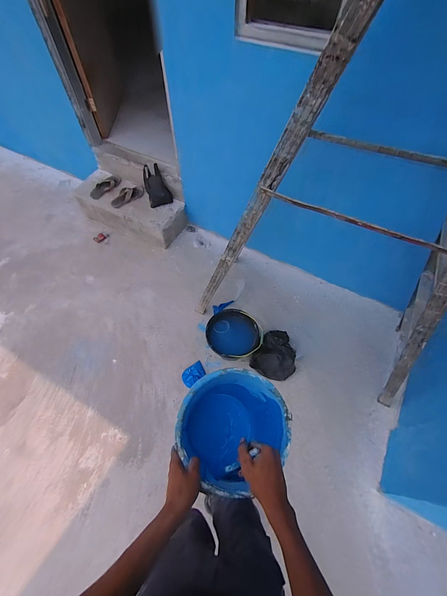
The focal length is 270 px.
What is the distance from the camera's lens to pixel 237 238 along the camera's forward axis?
1.035 m

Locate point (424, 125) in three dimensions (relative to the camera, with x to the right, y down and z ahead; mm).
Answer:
(679, -581, 901)

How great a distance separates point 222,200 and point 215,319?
2.808 ft

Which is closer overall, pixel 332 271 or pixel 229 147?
pixel 229 147

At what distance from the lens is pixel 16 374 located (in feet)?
4.903

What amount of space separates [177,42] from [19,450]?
2073 mm

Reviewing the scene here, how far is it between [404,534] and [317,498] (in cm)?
38.6

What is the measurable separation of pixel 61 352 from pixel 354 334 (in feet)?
5.643

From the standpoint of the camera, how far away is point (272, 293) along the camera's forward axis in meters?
1.742

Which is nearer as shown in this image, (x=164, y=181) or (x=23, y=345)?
(x=23, y=345)

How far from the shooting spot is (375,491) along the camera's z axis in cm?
122.7

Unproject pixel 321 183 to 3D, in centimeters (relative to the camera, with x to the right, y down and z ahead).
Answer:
(50.2, -58.2, 136.2)

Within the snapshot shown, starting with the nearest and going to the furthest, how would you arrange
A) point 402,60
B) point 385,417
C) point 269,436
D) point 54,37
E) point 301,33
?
point 269,436 < point 402,60 < point 301,33 < point 385,417 < point 54,37

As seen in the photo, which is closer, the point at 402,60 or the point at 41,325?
the point at 402,60

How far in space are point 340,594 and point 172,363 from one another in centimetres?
119.4

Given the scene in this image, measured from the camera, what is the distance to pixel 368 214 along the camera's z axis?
1357 millimetres

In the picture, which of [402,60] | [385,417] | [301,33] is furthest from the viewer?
[385,417]

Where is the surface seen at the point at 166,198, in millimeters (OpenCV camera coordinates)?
(-402, -702, 1877)

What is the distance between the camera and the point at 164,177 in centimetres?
181.0

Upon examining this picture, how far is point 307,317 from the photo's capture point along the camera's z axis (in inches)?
65.27

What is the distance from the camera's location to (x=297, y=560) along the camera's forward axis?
0.394m

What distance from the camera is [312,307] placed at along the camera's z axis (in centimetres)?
168.5

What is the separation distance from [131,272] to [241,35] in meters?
1.366
